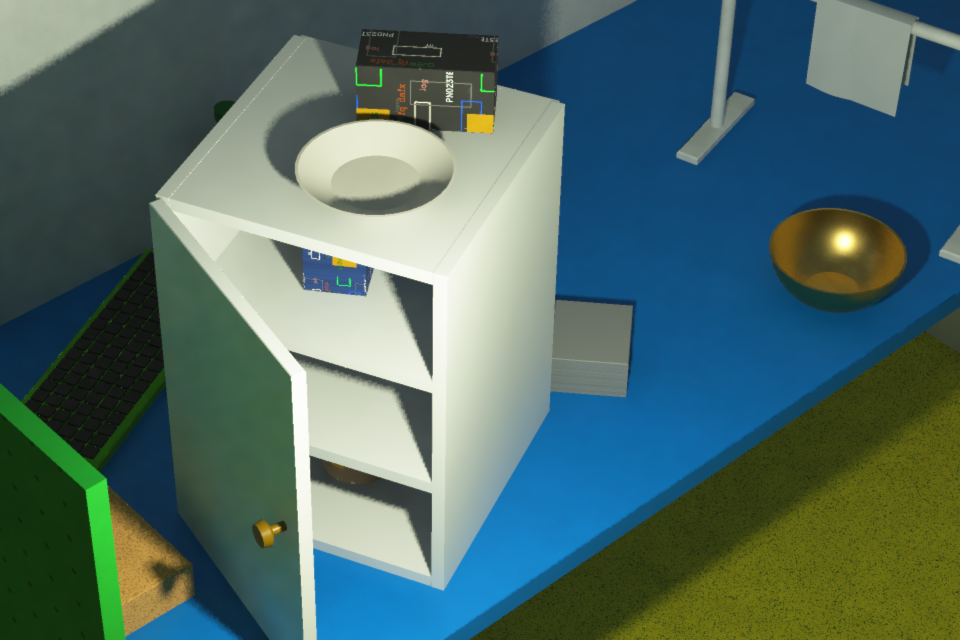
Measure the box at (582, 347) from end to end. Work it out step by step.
Real size ≈ 8.5 cm
Opposite edges: (553, 345), (629, 351)
Size in pixels = √((629 - 553)² + (351 - 345)²) = 76 px
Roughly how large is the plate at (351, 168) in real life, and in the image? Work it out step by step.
Real size ≈ 15.4 cm
Opposite edges: (295, 168), (456, 168)
Size in pixels = 456 - 295 = 161 px
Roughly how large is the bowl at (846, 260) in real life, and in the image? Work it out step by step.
Real size ≈ 15.8 cm
Opposite edges: (771, 260), (906, 260)
Size in pixels = 906 - 771 = 135 px
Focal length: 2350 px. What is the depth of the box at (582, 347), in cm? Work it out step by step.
Distance = focal length × real size / size in pixels = 2350 × 8.5 / 76 = 262.8 cm
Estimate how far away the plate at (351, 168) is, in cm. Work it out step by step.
Distance = focal length × real size / size in pixels = 2350 × 15.4 / 161 = 224.8 cm
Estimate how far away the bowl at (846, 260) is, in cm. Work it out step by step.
Distance = focal length × real size / size in pixels = 2350 × 15.8 / 135 = 275.0 cm
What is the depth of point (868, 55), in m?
2.832
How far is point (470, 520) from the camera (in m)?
2.452
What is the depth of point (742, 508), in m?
3.517
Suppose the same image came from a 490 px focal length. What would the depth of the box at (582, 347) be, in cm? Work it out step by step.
Distance = focal length × real size / size in pixels = 490 × 8.5 / 76 = 54.8 cm
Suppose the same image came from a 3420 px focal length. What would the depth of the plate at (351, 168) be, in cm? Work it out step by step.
Distance = focal length × real size / size in pixels = 3420 × 15.4 / 161 = 327.1 cm
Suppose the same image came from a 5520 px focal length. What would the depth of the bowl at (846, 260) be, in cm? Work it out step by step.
Distance = focal length × real size / size in pixels = 5520 × 15.8 / 135 = 646.0 cm
